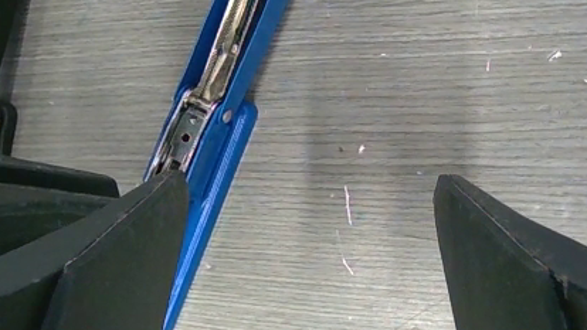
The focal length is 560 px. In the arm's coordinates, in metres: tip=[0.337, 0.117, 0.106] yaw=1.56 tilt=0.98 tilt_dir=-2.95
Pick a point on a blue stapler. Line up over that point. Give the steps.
Blue stapler: at (209, 123)
Where the gripper would land: (374, 177)
Error right in the picture ~ -0.064 m
Error up in the picture ~ 0.022 m
Picture right, in the arm's axes = (cos(yaw), sin(yaw)) = (cos(1.56), sin(1.56)) = (0.011, 1.000)
Picture up, in the arm's axes = (-sin(yaw), cos(yaw)) = (-1.000, 0.011)
Move = error right * picture right + error up * picture up = -0.064 * (0.011, 1.000) + 0.022 * (-1.000, 0.011) = (-0.023, -0.064) m
New position = tip + move = (0.337, 0.117) + (-0.023, -0.064) = (0.314, 0.053) m
Distance to move = sqrt((-0.023)**2 + (-0.064)**2) = 0.068 m
Lined up to begin with (within 0.02 m)? 0.068 >= 0.02, so no
